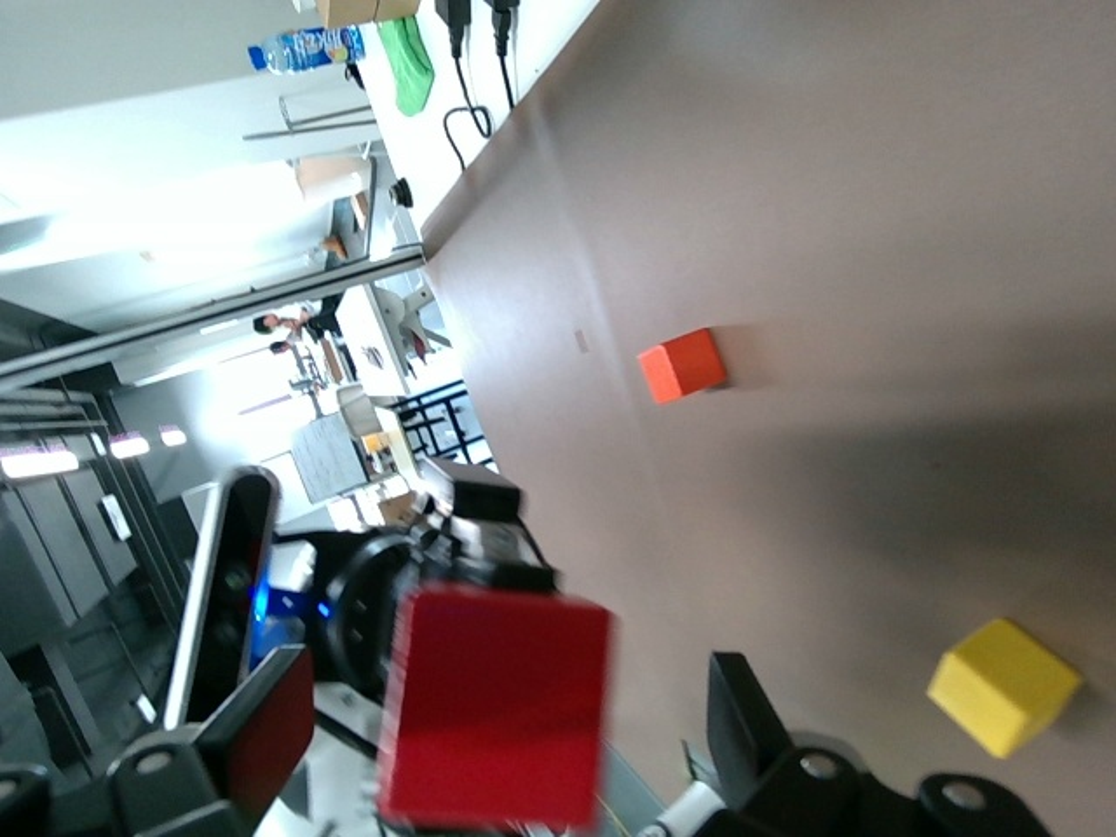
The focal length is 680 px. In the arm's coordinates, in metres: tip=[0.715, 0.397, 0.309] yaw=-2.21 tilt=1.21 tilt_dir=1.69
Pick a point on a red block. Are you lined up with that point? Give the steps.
Red block: at (684, 365)
Where the gripper would land if lowered straight down: right of the image
Gap right in the image ≈ -0.262 m
Gap up in the image ≈ -0.224 m
Image right, in the arm's axes = (cos(yaw), sin(yaw)) = (cos(-2.21), sin(-2.21)) = (-0.597, -0.803)
Image up, in the arm's axes = (-sin(yaw), cos(yaw)) = (0.803, -0.597)
Move = gap right * image right + gap up * image up = -0.262 * (-0.597, -0.803) + (-0.224) * (0.803, -0.597) = (-0.023, 0.344) m
Target = tip + move = (0.715, 0.397) + (-0.023, 0.344) = (0.692, 0.741) m
Length of the move = sqrt((-0.023)^2 + 0.344^2) = 0.345 m
Lined up (within 0.02 m)? 0.345 >= 0.02, so no
